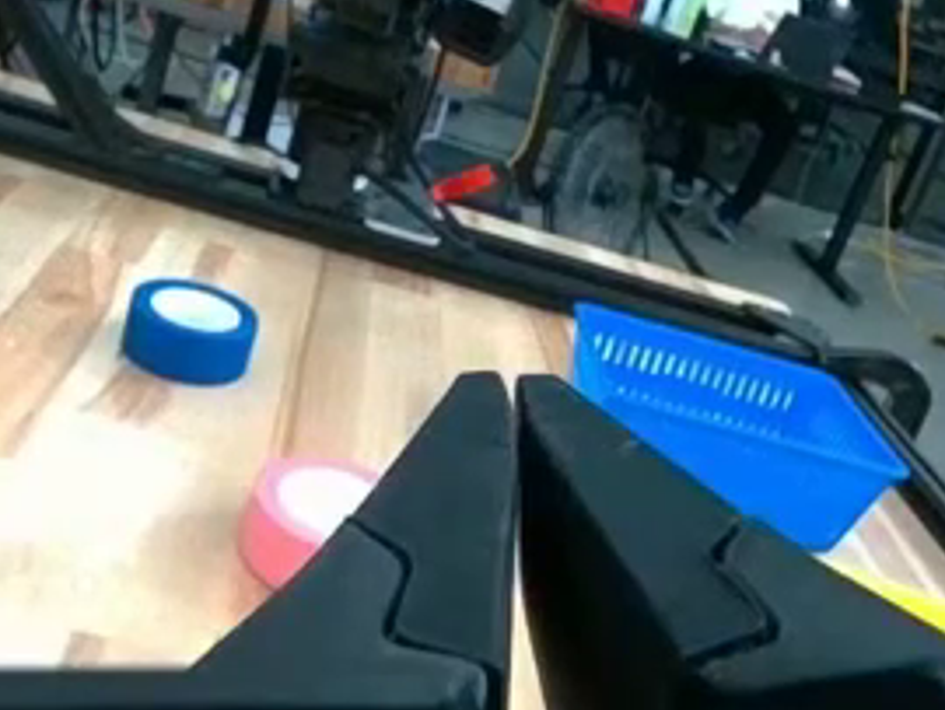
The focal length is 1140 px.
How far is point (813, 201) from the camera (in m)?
4.422
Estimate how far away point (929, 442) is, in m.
3.179
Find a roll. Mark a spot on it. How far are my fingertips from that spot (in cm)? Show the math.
Where the fingertips would meet: at (536, 437), depth: about 10.9 cm
Roll: at (190, 330), depth: about 51.3 cm
Ahead = object depth - fingertip depth = 51.3 - 10.9 = 40.4 cm
Right of the fingertips: about -11.6 cm
Down from the fingertips: about 2.1 cm
Straight-line distance = sqrt(ahead^2 + right^2 + down^2) = sqrt(40.4^2 + (-11.6)^2 + 2.1^2) = 42.1 cm
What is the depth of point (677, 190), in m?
4.160
